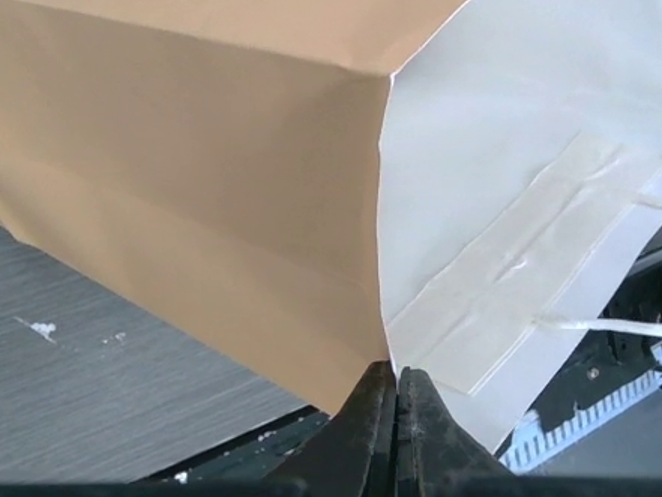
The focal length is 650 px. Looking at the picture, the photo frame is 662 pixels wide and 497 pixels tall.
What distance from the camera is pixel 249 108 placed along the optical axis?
0.119 m

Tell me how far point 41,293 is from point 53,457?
89 millimetres

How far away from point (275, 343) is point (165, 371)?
244 millimetres

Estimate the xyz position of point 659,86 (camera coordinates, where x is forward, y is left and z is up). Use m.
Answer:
(0.256, -0.135, 0.067)

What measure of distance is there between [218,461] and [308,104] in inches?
13.32

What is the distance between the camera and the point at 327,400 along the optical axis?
16.2cm

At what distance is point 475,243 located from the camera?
0.797ft

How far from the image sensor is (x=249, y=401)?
41.1cm

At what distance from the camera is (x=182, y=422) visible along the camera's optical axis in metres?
0.392

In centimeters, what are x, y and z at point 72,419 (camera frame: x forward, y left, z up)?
(36.6, 14.0, -9.4)

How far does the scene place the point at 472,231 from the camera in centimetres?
24.5

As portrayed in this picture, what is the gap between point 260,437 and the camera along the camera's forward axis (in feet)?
1.357

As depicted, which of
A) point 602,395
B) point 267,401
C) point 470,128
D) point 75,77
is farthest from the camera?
point 602,395

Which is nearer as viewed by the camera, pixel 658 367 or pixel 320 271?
pixel 320 271

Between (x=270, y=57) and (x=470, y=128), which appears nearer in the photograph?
(x=270, y=57)

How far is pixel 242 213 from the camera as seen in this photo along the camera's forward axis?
0.460ft

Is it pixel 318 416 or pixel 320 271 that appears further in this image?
pixel 318 416

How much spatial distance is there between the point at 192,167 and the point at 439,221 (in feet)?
0.386

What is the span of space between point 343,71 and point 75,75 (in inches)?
3.40

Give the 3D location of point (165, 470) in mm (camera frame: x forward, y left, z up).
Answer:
(388, 97, -132)

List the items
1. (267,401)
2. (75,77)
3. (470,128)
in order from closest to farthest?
(75,77), (470,128), (267,401)

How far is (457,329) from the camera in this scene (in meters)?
0.208
